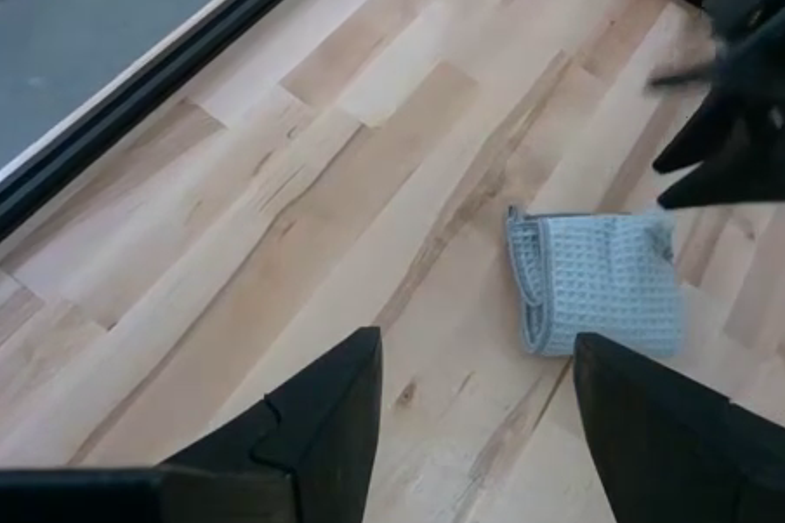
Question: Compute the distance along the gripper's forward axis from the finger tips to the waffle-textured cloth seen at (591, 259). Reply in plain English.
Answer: It's 0.252 metres.

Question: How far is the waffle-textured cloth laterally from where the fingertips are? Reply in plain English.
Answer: Best guess: 0.096 metres right.

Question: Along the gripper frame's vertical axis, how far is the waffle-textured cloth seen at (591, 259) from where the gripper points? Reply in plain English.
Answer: You'd move 0.073 metres down.

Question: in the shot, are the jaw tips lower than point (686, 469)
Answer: No.

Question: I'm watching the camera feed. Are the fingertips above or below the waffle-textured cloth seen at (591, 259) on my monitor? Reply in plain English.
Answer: In the picture, the fingertips are below the waffle-textured cloth seen at (591, 259).

